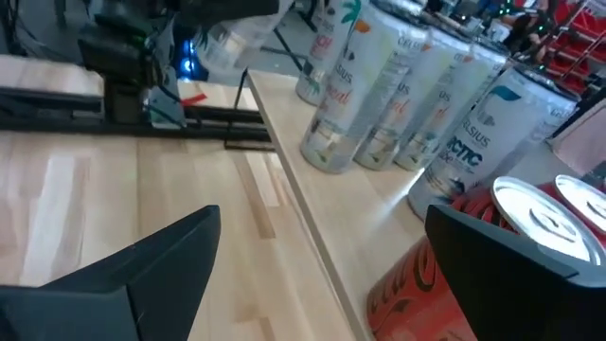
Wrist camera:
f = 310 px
Looking at pixel (136, 141) and pixel (69, 223), what sits nearer the lens is pixel (69, 223).
The image puts pixel (302, 44) at a depth of 354.5 cm.
The camera's distance to pixel (58, 87) comes out to 47.5 cm.
In this image, the depth of pixel (542, 228) is roughly 13.3 cm.
Measured from the camera, pixel (526, 322) is 6.7 cm away.
Measured from the camera, pixel (196, 205) is 40.9 cm away.
